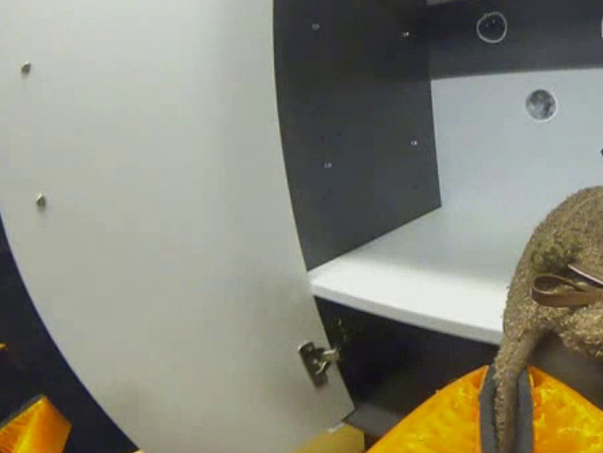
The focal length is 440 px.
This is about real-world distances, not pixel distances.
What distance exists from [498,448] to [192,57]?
34.1 centimetres

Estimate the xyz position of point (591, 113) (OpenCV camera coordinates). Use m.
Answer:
(0.316, -0.146, 0.384)

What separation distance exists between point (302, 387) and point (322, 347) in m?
0.05

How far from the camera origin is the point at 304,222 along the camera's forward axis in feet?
1.39

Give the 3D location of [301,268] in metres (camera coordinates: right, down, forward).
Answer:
(-0.001, 0.044, 0.417)

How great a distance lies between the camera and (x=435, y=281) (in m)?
0.37

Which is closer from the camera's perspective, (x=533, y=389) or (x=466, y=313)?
(x=533, y=389)

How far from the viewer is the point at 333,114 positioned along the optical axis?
0.43 m

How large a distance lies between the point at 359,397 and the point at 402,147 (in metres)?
0.34

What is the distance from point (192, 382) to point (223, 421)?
57mm

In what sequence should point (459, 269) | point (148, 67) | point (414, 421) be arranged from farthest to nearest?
point (459, 269) > point (148, 67) > point (414, 421)

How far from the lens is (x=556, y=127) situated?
0.42 meters

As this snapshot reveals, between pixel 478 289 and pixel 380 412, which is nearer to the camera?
pixel 478 289

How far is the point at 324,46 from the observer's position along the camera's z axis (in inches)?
15.95

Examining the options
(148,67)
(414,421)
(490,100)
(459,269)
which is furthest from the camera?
(490,100)

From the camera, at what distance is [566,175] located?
0.43m

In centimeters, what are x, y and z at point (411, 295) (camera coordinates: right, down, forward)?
(8.9, 6.5, 34.9)

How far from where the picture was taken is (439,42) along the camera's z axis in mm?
500

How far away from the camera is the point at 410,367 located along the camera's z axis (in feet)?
1.67

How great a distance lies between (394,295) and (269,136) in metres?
0.19

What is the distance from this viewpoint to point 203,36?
0.32m

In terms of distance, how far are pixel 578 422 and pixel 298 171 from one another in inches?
13.88

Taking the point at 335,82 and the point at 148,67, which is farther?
the point at 335,82
